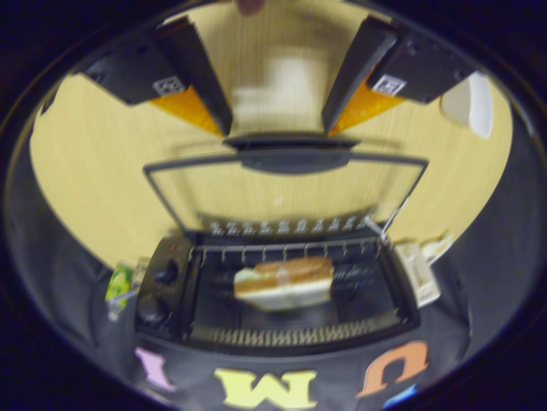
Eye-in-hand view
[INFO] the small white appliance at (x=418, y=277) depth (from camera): 0.226 metres
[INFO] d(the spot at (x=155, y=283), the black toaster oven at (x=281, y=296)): 0.154 metres
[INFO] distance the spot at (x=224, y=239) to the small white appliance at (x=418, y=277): 0.338 metres
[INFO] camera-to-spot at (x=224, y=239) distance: 0.222 metres
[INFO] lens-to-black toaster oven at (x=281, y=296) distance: 0.189 metres
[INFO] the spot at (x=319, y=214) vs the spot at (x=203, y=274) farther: the spot at (x=319, y=214)
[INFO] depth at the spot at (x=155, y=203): 0.218 metres
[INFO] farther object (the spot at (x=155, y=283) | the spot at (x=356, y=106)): the spot at (x=155, y=283)
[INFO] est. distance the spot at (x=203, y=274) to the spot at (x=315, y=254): 0.141 metres
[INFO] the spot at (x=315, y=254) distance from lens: 0.210 metres
